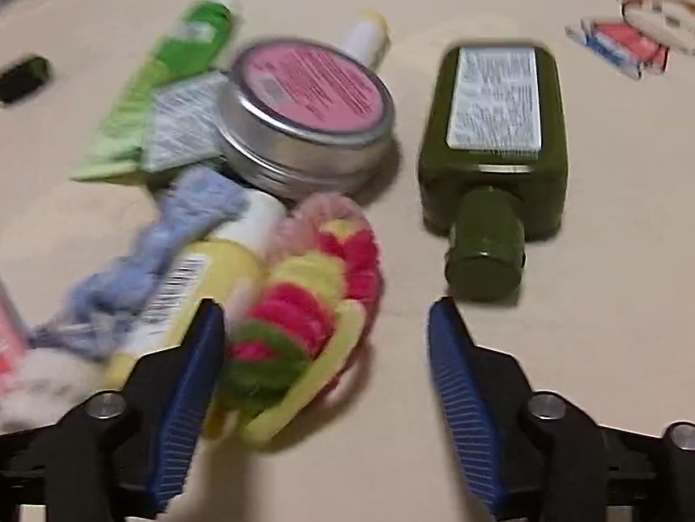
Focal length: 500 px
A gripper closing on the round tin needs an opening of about 6.3 cm.
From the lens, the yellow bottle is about 14.4 cm away.
